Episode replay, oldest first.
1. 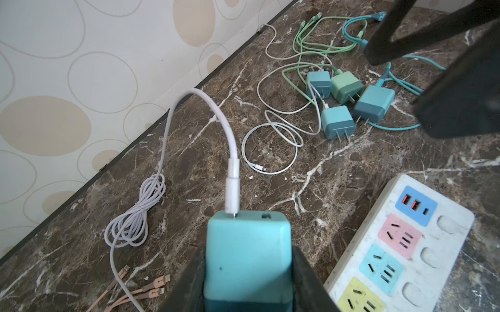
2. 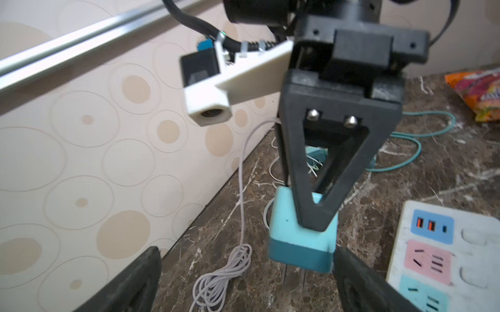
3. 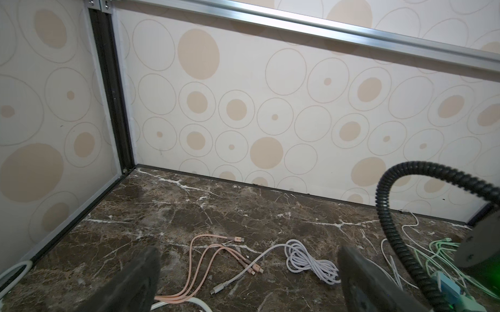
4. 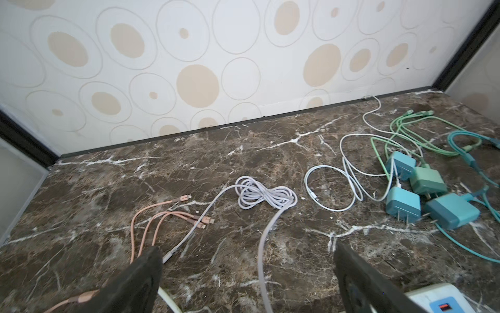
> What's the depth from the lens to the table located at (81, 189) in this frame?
388 mm
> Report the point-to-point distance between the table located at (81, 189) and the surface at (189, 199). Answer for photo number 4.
254 mm
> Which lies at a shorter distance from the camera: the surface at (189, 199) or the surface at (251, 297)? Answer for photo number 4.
The surface at (251, 297)
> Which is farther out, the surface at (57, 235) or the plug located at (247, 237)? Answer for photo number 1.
The surface at (57, 235)
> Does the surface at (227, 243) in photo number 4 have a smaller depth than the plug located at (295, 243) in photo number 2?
No
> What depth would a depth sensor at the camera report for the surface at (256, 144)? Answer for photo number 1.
320 mm
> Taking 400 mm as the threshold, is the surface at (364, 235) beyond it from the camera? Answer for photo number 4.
No
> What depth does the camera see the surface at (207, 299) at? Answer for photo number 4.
252 mm
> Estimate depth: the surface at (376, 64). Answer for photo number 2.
84 mm
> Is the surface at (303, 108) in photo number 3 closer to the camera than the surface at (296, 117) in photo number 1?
No
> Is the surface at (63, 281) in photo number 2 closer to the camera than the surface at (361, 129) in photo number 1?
No
